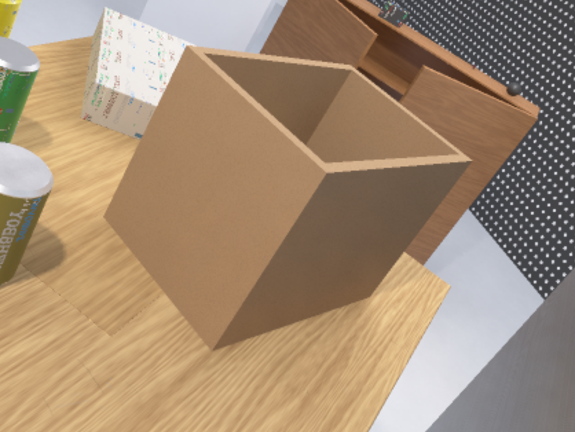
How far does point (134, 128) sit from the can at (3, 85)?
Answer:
0.267 m
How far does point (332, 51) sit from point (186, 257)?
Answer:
1.652 m
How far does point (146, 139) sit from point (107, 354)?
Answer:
0.225 m
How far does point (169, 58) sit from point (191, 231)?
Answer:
0.481 m
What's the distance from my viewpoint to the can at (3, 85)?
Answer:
0.696 m
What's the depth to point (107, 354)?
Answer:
0.627 m
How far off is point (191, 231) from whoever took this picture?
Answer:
0.702 m
